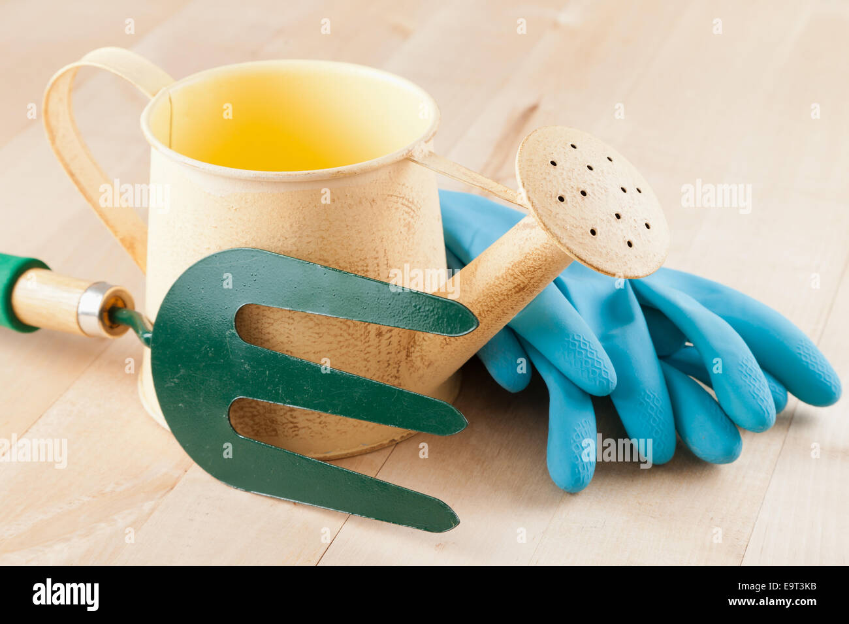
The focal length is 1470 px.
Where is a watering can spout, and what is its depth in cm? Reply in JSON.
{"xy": [548, 236], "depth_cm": 54.6}
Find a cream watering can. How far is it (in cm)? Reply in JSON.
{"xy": [345, 217], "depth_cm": 57.4}
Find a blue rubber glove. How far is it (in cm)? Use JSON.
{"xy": [640, 347], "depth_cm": 62.5}
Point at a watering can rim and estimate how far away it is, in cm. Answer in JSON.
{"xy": [296, 173], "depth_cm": 56.0}
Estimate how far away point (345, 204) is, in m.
0.572
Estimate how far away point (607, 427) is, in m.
0.643
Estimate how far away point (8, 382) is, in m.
0.674
